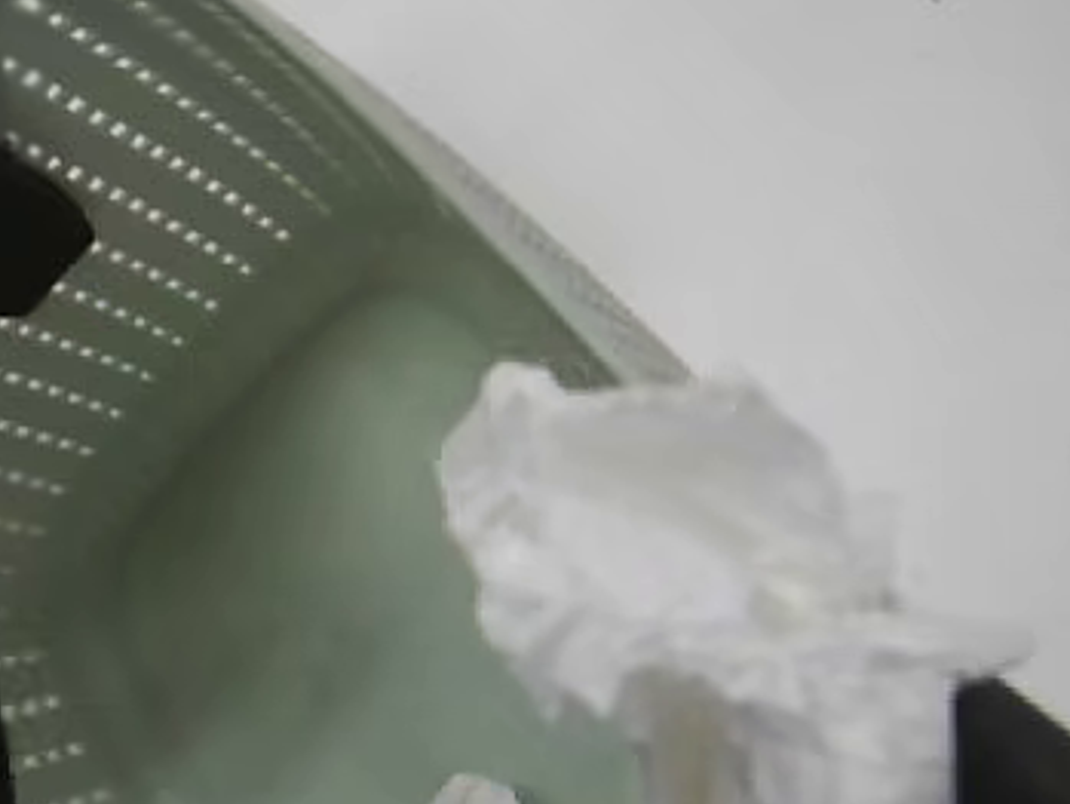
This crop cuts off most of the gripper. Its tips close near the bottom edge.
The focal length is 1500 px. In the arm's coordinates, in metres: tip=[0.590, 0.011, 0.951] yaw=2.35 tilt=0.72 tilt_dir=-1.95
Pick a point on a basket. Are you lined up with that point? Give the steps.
Basket: at (151, 492)
Going straight down, the gripper lands at: (719, 781)
Gap right in the image ≈ -0.123 m
Gap up in the image ≈ 0.064 m
Image right, in the arm's axes = (cos(yaw), sin(yaw)) = (cos(2.35), sin(2.35)) = (-0.703, 0.711)
Image up, in the arm's axes = (-sin(yaw), cos(yaw)) = (-0.711, -0.703)
Move = gap right × image right + gap up × image up = -0.123 × (-0.703, 0.711) + 0.064 × (-0.711, -0.703) = (0.041, -0.132) m
Target = tip + move = (0.590, 0.011) + (0.041, -0.132) = (0.631, -0.121) m
Length of the move = √(0.041² + (-0.132)²) = 0.138 m
Lined up (within 0.02 m)? 0.138 ≥ 0.02, so no
